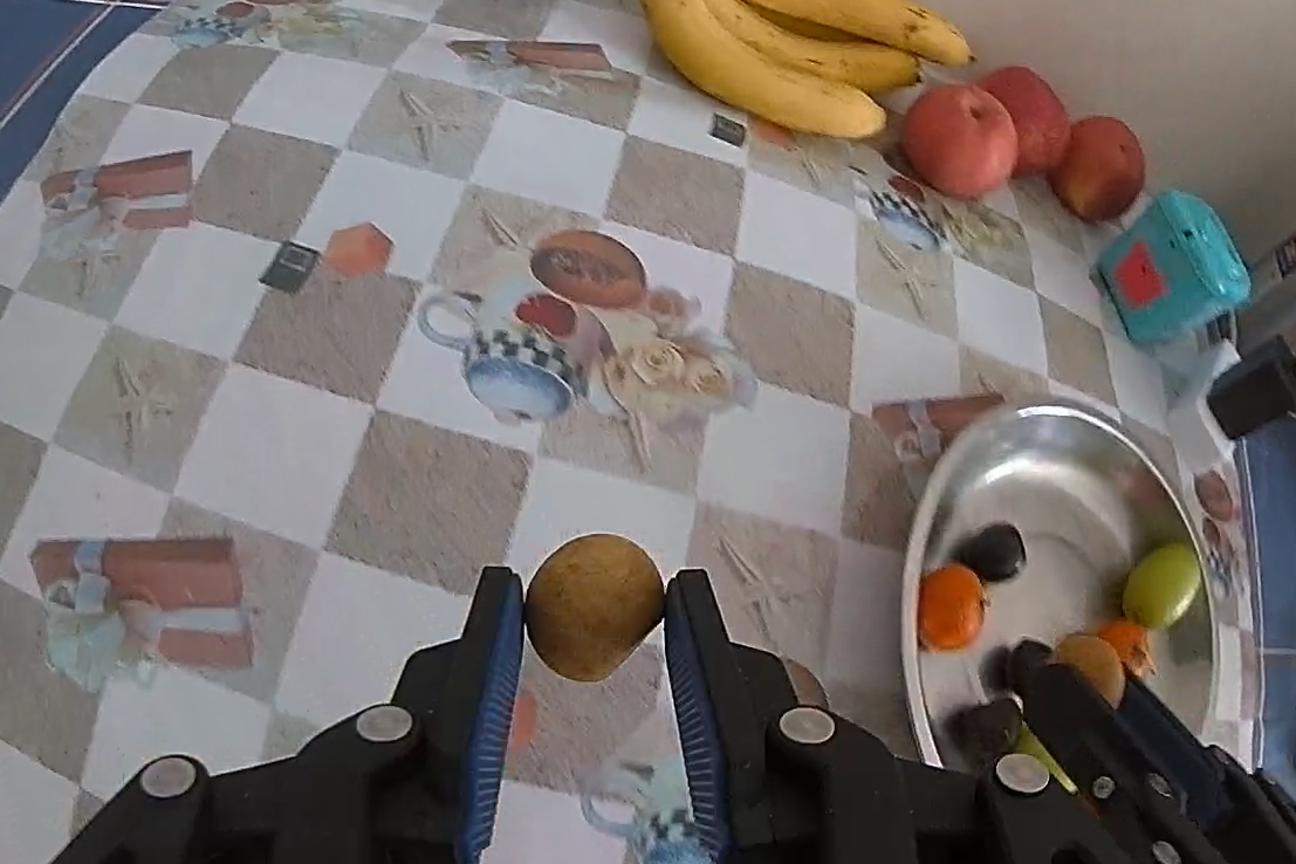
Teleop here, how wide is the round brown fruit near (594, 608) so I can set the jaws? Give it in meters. 0.026 meters.
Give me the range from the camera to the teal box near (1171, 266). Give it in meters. 0.338 meters.
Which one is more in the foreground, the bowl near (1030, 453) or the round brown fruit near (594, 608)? The round brown fruit.
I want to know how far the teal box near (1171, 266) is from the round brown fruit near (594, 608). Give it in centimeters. 44.7 centimeters.
